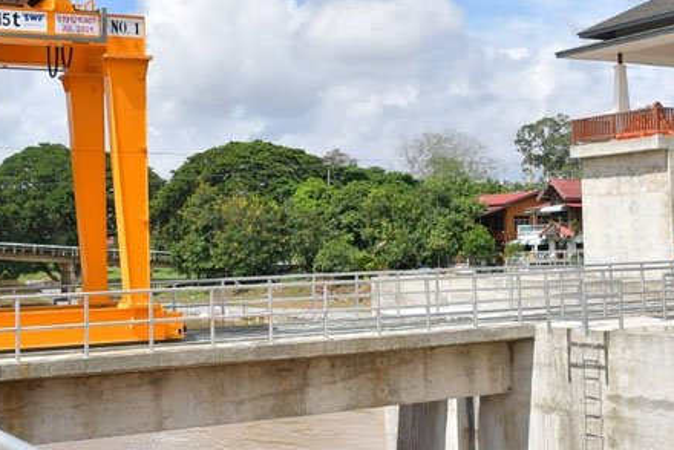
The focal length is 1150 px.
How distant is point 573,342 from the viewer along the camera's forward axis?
60.5 ft

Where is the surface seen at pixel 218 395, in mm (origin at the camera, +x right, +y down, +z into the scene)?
(-1714, 2457, 16632)

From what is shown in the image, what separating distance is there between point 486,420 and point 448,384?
5.85 ft

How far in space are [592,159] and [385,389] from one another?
57.6 feet

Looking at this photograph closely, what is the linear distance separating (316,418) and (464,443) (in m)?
11.4

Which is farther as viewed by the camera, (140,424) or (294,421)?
(294,421)

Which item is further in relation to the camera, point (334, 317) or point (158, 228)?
point (158, 228)

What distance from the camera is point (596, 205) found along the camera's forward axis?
33.7m

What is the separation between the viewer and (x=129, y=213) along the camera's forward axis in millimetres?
18531

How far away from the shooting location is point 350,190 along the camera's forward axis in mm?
59184

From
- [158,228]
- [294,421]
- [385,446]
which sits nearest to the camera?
[385,446]

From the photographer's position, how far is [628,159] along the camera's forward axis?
32751 mm

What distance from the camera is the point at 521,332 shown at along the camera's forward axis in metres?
19.2

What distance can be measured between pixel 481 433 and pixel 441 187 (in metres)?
40.3

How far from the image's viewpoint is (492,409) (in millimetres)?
20107

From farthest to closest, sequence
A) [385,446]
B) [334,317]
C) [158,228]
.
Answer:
[158,228]
[385,446]
[334,317]

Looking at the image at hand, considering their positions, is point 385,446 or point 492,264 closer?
point 385,446

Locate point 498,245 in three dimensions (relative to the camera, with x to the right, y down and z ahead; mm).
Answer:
(9910, 1251, 70595)

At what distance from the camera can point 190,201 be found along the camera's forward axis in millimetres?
60473

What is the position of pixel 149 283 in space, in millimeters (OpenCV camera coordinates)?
(-3074, 961, 18779)

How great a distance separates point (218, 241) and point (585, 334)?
35827 millimetres

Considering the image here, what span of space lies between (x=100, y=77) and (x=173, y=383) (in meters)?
5.91

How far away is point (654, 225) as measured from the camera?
3189 cm
